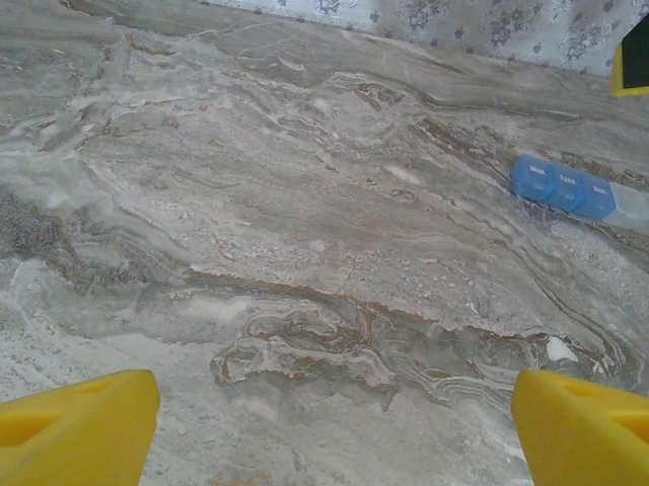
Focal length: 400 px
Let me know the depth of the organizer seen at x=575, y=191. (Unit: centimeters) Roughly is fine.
34cm
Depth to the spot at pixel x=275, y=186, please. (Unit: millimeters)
308mm
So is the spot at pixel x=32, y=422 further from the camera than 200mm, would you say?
no
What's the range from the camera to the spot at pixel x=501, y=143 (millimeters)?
407mm
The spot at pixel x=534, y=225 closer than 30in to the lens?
yes
